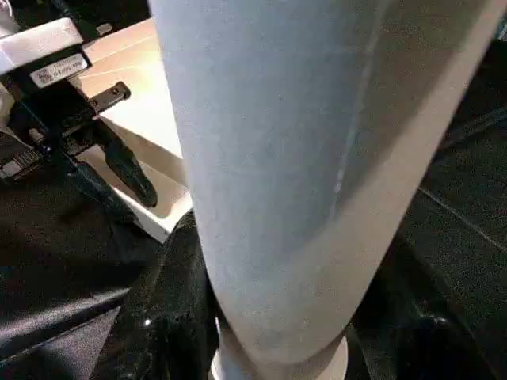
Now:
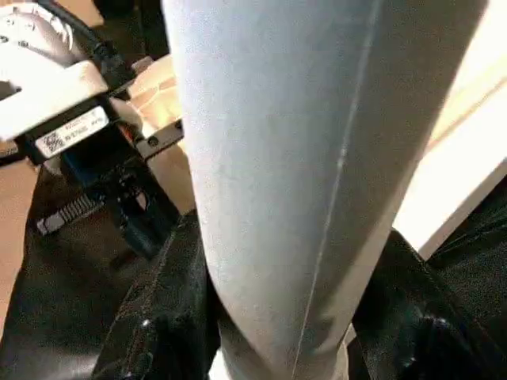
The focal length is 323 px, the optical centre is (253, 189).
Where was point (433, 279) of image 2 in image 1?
on the gripper
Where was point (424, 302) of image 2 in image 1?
on the gripper
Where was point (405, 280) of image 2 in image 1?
on the gripper
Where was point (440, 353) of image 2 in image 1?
on the gripper
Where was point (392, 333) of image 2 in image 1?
on the gripper
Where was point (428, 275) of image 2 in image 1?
on the gripper
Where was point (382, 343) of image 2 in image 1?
on the gripper
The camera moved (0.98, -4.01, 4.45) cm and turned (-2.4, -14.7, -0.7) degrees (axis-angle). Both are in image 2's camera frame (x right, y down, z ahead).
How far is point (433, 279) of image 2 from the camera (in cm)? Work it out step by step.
Match in image 1: it moves with the camera, so can't triangulate
Depth ≈ 6.9 cm
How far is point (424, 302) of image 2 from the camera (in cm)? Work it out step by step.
Match in image 1: it moves with the camera, so can't triangulate
Depth ≈ 6.4 cm
